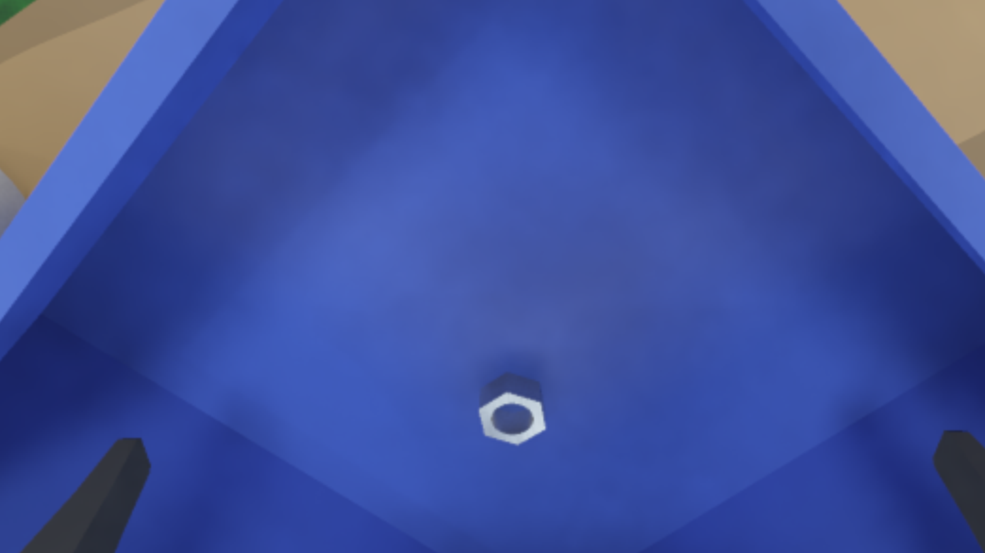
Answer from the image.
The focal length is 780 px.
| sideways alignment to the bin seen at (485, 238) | Left: 0.7 cm. |
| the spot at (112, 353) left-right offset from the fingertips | Left: 6.6 cm. |
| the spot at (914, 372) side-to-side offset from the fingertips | Right: 6.0 cm. |
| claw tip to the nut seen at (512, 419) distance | 3.7 cm. |
